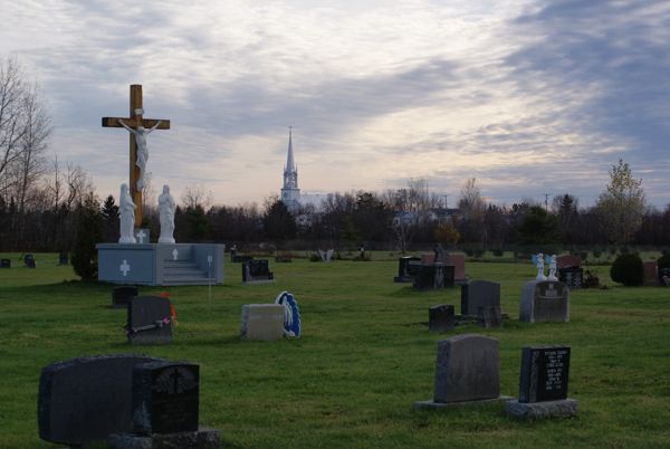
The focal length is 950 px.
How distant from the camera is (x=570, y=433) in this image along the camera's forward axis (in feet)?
31.1

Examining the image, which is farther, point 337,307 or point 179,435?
point 337,307

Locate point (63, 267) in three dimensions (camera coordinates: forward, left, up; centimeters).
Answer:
(5616, 1606, -254)

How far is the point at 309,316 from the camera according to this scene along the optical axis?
2364 cm

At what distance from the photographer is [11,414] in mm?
10844

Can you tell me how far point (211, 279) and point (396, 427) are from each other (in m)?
27.0

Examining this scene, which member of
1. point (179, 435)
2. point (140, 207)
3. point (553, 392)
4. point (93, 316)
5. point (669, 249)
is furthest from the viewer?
point (669, 249)

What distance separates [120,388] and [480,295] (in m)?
14.5

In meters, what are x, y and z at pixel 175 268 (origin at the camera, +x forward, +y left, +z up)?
(36.38, 6.09, -1.69)

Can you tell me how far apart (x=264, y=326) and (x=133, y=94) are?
22.4 metres

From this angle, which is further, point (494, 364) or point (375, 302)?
point (375, 302)

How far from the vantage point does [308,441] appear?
357 inches

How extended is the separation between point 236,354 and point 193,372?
837 centimetres

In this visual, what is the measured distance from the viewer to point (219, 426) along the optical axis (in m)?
10.1

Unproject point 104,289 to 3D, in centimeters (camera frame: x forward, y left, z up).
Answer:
(3416, 828, -235)

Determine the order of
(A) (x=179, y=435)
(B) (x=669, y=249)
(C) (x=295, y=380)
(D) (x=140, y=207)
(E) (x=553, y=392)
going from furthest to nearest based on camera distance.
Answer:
1. (B) (x=669, y=249)
2. (D) (x=140, y=207)
3. (C) (x=295, y=380)
4. (E) (x=553, y=392)
5. (A) (x=179, y=435)

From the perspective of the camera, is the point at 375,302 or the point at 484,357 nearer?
the point at 484,357

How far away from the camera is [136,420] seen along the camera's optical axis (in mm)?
8094

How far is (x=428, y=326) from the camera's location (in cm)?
2077

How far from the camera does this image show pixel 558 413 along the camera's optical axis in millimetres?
10227

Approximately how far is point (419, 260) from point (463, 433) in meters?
32.9

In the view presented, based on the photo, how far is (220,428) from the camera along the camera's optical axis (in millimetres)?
9922

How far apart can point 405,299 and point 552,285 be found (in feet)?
26.0
